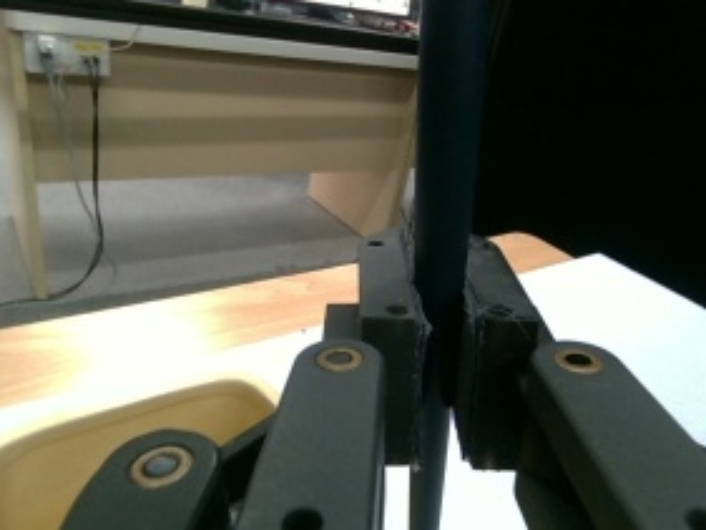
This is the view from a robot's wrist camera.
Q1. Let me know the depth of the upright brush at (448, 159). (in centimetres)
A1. 7.9

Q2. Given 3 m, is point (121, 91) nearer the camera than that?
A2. yes

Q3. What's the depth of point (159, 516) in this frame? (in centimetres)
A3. 5.2

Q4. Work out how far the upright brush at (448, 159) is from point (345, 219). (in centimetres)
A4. 216.3

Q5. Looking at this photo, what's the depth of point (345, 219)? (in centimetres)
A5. 223.4

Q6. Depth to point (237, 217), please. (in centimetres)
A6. 214.8

